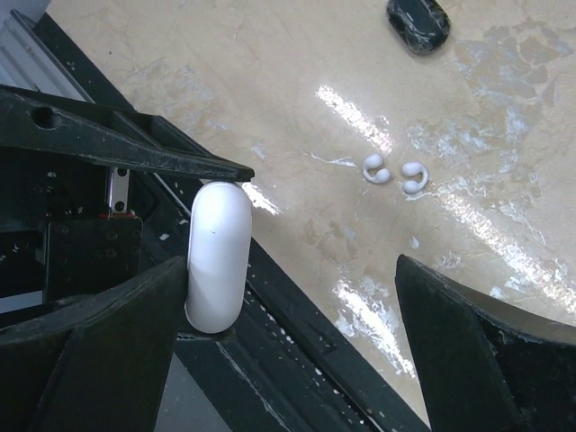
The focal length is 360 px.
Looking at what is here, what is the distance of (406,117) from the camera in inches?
12.95

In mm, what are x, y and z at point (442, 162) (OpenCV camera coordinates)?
(132, -53, 316)

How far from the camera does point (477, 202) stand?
30.5 cm

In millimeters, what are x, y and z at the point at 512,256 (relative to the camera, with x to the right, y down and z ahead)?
(182, 29, 293)

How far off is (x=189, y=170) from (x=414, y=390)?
0.917 feet

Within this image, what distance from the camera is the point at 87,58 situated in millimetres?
465

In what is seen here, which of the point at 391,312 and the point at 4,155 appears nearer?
the point at 4,155

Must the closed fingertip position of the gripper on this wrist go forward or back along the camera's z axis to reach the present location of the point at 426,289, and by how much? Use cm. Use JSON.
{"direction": "back", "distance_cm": 3.5}

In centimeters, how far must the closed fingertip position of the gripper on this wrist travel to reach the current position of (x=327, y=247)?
19.7

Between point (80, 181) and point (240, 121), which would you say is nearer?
point (80, 181)

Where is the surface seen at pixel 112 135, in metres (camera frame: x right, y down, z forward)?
(-0.071, -0.034, 0.137)

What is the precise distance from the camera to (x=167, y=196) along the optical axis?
1.327 feet

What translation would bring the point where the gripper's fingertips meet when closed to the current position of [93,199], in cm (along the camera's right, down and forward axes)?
(-10.8, -3.0, 4.2)

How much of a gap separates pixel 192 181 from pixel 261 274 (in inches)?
5.25

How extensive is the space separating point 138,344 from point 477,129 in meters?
0.315

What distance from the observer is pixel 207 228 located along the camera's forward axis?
0.138 meters

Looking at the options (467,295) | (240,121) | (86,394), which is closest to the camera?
(86,394)

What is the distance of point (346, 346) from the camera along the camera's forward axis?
1.088 ft

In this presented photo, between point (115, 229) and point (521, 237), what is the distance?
303mm

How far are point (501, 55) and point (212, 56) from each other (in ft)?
0.967

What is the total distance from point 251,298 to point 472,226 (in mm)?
219

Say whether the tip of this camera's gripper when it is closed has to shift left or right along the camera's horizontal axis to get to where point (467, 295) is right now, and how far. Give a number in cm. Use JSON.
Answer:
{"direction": "right", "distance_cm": 4.9}

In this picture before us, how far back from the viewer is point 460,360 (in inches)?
3.59

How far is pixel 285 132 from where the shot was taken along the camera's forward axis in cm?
36.6

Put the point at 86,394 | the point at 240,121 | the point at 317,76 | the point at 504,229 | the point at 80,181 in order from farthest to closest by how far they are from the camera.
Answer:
the point at 240,121 → the point at 317,76 → the point at 504,229 → the point at 80,181 → the point at 86,394

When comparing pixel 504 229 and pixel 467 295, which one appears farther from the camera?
pixel 504 229

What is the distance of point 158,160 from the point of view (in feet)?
0.463
